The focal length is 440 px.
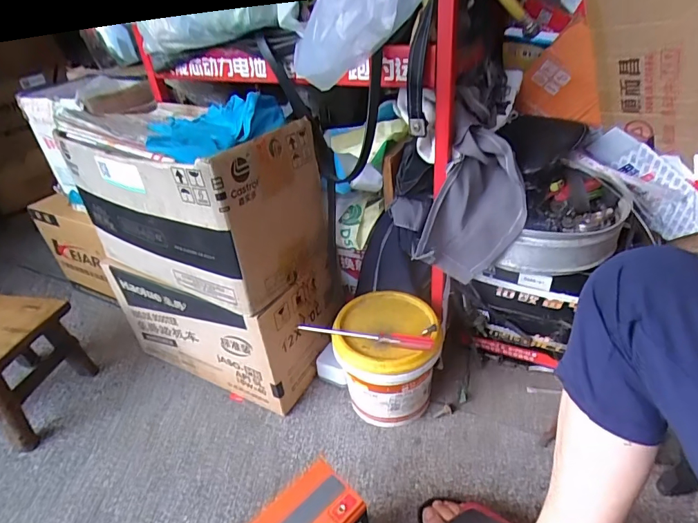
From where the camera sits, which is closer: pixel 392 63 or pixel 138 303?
pixel 392 63

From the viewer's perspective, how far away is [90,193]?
771 millimetres

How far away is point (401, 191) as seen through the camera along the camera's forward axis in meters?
0.72

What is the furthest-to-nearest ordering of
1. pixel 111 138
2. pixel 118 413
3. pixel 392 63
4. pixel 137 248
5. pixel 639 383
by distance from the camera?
pixel 118 413 > pixel 137 248 > pixel 111 138 > pixel 392 63 > pixel 639 383

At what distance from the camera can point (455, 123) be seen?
0.61 meters

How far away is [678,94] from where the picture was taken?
1.945 ft

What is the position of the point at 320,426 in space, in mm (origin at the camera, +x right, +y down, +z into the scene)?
(-51, 295, 783)

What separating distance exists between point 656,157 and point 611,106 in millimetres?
111

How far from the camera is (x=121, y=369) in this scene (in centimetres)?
96.4

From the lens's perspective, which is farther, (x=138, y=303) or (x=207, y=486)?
(x=138, y=303)

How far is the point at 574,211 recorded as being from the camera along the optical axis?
71.3 cm

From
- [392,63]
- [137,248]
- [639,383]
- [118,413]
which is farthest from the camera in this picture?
[118,413]

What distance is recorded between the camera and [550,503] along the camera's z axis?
46.7cm

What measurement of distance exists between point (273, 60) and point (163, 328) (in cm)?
54.8

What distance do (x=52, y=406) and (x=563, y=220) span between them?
1.03 metres

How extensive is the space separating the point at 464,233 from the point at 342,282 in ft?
1.11

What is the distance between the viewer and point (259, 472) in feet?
2.36

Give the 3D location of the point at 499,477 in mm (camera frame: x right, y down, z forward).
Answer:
(232, 334, 677)

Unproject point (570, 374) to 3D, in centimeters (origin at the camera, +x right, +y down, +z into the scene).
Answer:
(21.7, 11.1, 43.0)

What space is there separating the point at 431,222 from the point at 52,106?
840 millimetres

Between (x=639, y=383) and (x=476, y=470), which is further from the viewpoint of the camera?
(x=476, y=470)

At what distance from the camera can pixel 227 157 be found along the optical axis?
0.56 metres

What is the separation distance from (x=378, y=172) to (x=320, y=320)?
304mm
